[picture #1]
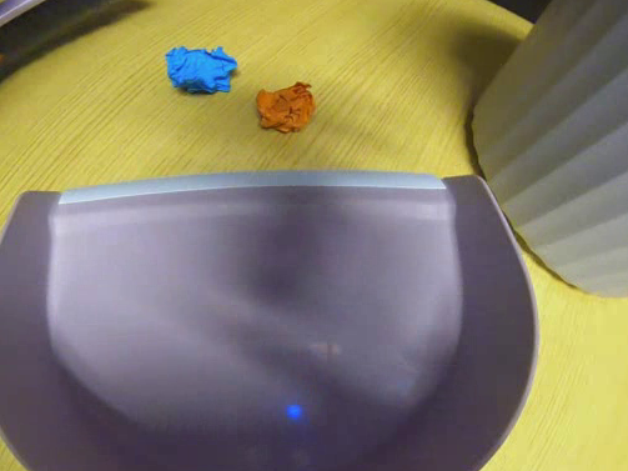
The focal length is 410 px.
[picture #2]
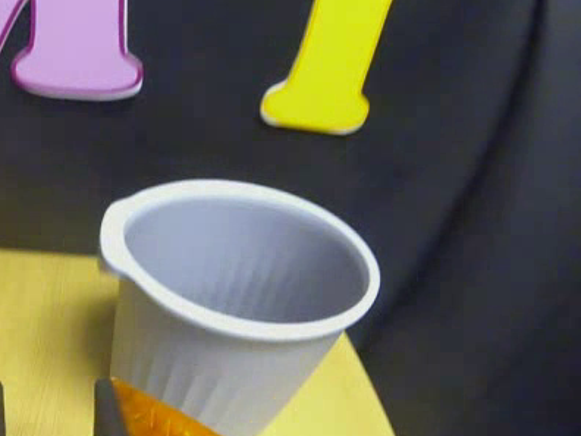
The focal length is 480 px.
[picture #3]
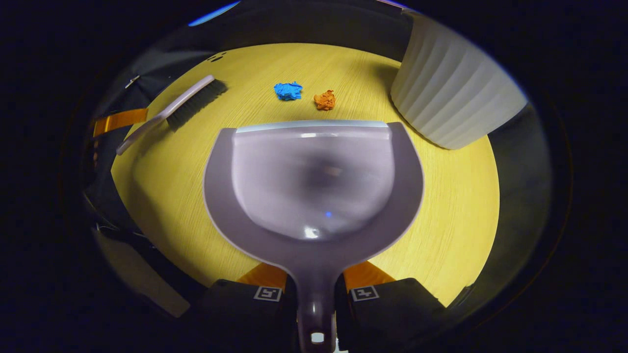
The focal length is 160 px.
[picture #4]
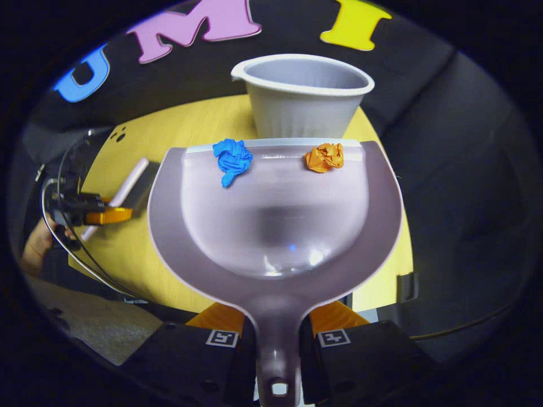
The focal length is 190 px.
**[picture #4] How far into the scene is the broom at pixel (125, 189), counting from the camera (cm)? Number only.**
29.4

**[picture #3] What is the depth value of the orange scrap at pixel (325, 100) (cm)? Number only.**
20.3

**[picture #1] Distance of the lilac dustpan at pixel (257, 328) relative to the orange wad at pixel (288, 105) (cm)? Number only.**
14.8

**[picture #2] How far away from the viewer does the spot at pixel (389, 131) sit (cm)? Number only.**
65.6

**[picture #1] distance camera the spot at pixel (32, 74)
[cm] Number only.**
23.5

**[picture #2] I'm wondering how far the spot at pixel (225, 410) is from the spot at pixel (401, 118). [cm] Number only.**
48.6

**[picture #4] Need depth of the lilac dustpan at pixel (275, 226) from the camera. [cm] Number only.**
15.6

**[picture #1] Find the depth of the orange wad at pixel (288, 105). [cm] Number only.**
22.3

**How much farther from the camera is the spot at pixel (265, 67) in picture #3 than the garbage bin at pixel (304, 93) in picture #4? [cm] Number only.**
8.1

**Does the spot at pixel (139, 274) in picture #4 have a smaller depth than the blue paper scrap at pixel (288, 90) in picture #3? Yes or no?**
No

